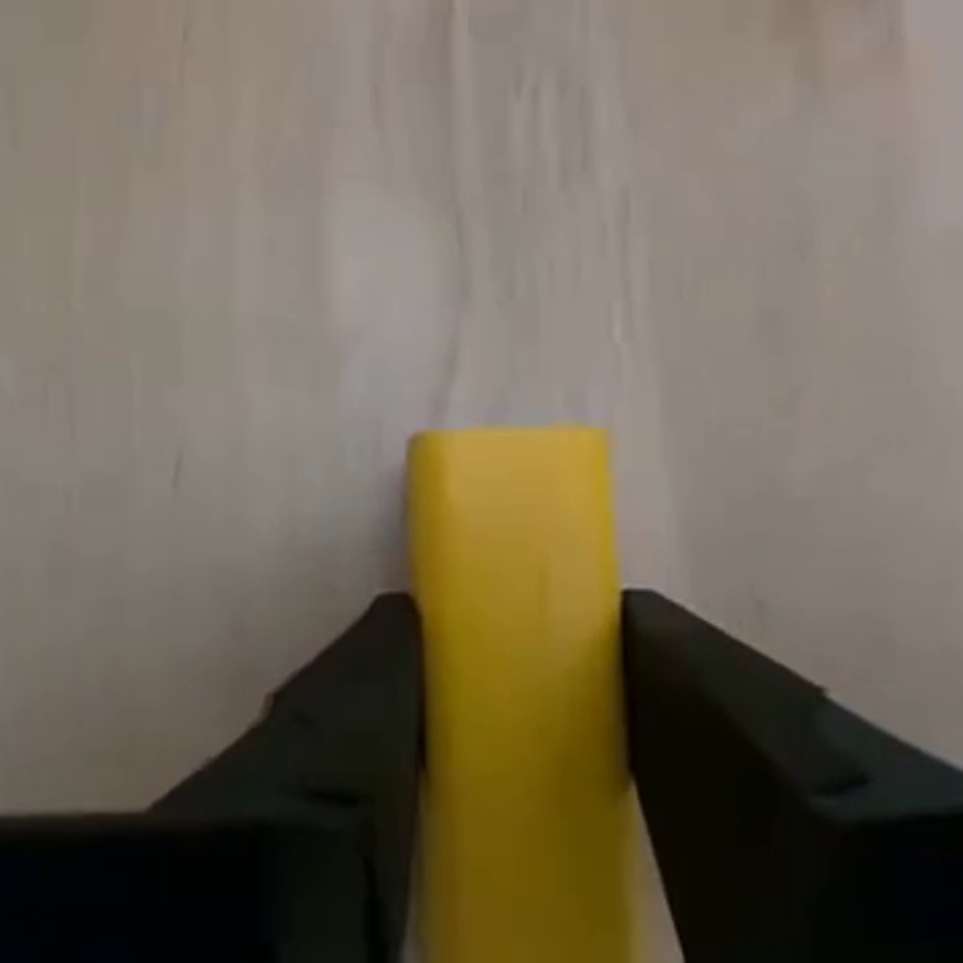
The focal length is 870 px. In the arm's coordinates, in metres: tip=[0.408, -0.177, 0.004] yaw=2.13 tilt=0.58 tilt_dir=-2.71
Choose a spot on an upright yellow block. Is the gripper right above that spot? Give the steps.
Upright yellow block: pixel (509, 579)
Spot straight below the gripper: (515, 632)
Gap right in the picture: about -0.003 m
Gap up in the picture: about 0.005 m
Picture right, in the arm's axes = (cos(yaw), sin(yaw)) = (cos(2.13), sin(2.13)) = (-0.531, 0.848)
Picture up, in the arm's axes = (-sin(yaw), cos(yaw)) = (-0.848, -0.531)
Move = gap right * picture right + gap up * picture up = -0.003 * (-0.531, 0.848) + 0.005 * (-0.848, -0.531) = (-0.003, -0.005) m
Target = tip + move = (0.408, -0.177) + (-0.003, -0.005) = (0.405, -0.182) m
Length of the move = sqrt((-0.003)^2 + (-0.005)^2) = 0.006 m
Lined up (within 0.02 m)? 0.006 < 0.02, so yes
